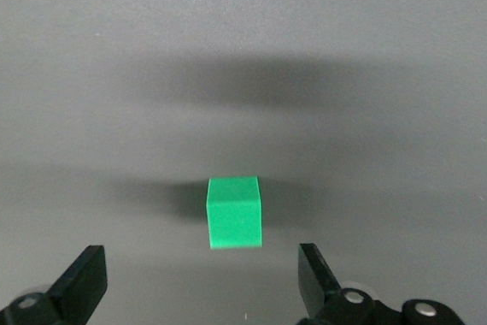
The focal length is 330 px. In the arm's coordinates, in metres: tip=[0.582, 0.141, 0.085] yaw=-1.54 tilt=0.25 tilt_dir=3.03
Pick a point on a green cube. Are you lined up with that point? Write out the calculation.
Green cube: pixel (233, 201)
Spot straight below the gripper: (210, 211)
Gap right in the image ≈ 0.015 m
Gap up in the image ≈ 0.006 m
Image right, in the arm's axes = (cos(yaw), sin(yaw)) = (cos(-1.54), sin(-1.54)) = (0.031, -1.000)
Image up, in the arm's axes = (-sin(yaw), cos(yaw)) = (1.000, 0.031)
Move = gap right × image right + gap up × image up = 0.015 × (0.031, -1.000) + 0.006 × (1.000, 0.031) = (0.006, -0.015) m
Target = tip + move = (0.582, 0.141) + (0.006, -0.015) = (0.588, 0.126) m
Length of the move = √(0.006² + (-0.015)²) = 0.016 m
Lined up (within 0.02 m)? 0.016 < 0.02, so yes
